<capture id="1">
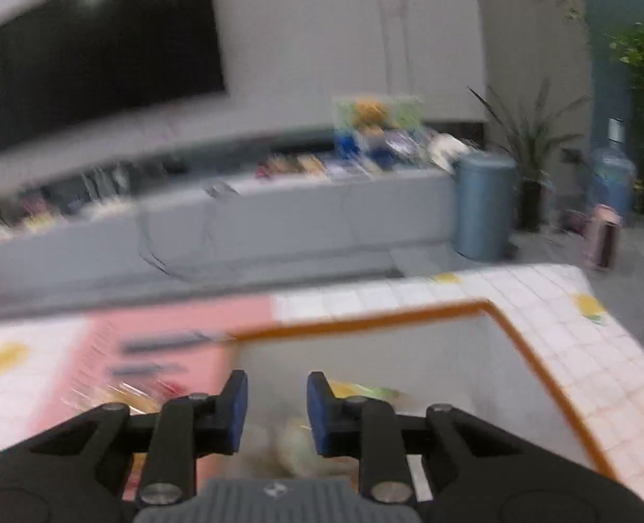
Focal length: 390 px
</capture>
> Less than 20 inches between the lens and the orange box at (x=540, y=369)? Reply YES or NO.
YES
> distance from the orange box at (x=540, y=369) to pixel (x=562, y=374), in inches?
Between the orange box at (x=540, y=369) and pixel (x=562, y=374), the distance is 7.1 inches.
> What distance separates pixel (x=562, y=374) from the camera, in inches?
Measured from the camera, pixel (x=562, y=374) is 13.4 inches away.
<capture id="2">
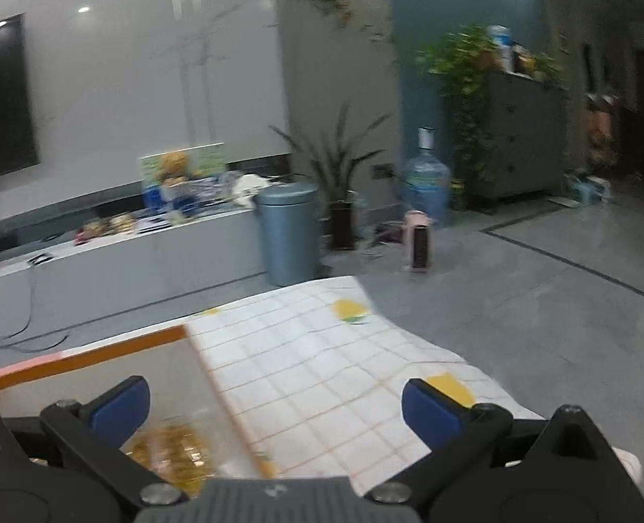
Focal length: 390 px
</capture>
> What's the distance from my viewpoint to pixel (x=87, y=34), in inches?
Pixel (x=87, y=34) is at a depth of 47.5 inches.
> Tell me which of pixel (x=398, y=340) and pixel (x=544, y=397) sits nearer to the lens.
Of the two, pixel (x=398, y=340) and pixel (x=544, y=397), the one nearest the camera is pixel (x=398, y=340).
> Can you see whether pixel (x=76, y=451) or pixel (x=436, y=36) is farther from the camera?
Between pixel (x=76, y=451) and pixel (x=436, y=36), the greater distance from the camera belongs to pixel (x=436, y=36).
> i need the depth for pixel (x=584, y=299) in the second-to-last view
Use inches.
In camera coordinates, pixel (x=584, y=299) in the second-to-last view has a depth of 18.0 inches.
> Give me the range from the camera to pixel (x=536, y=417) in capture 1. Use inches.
Pixel (x=536, y=417) in capture 1 sits 8.2 inches from the camera.
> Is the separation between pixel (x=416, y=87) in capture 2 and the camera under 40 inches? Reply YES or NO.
NO
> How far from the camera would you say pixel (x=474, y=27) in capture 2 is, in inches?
The estimated depth of pixel (x=474, y=27) in capture 2 from the camera is 79.6 inches.
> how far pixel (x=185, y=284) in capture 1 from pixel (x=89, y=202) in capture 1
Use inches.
Pixel (x=185, y=284) in capture 1 and pixel (x=89, y=202) in capture 1 sit about 25.2 inches from each other.
